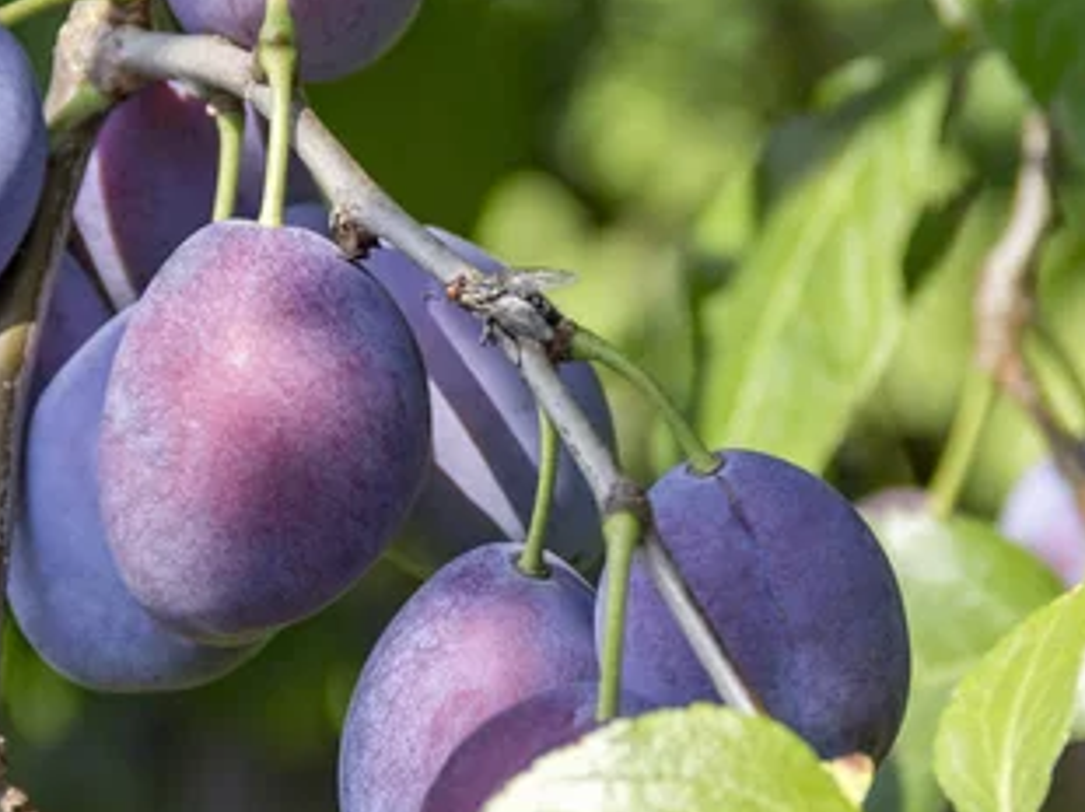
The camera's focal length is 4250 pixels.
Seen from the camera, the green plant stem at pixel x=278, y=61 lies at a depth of 51.1 centimeters.
